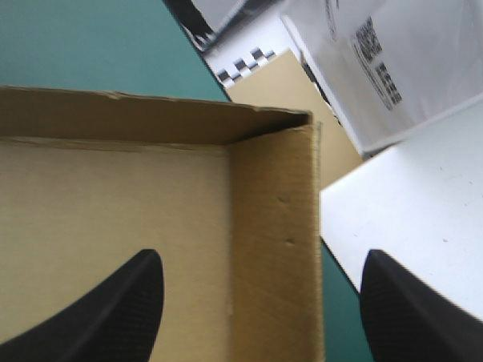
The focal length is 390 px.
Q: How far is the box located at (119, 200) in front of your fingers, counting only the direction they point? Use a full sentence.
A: The approach depth from the fingertips to the box located at (119, 200) is about 158 millimetres.
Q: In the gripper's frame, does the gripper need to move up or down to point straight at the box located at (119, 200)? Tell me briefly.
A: You'd move down.
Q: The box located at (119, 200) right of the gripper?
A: no
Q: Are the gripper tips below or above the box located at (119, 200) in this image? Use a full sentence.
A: In the image, the gripper tips are below the box located at (119, 200).
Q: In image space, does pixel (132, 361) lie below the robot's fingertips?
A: Yes.
